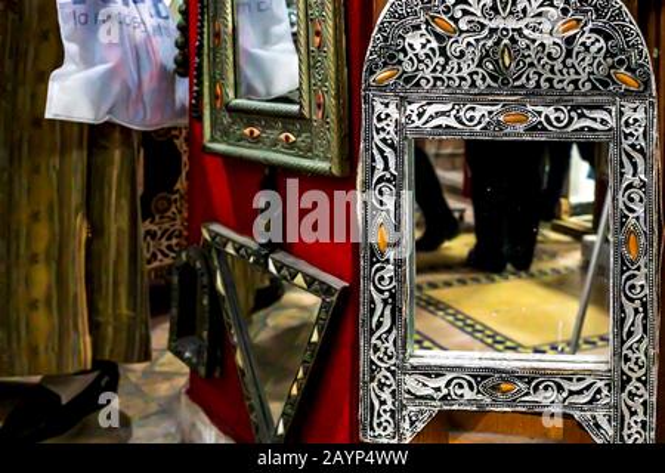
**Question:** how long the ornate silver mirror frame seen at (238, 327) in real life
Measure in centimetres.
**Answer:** It's 30.0 centimetres long.

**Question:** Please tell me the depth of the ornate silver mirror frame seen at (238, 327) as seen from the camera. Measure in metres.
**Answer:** 1.955 metres.

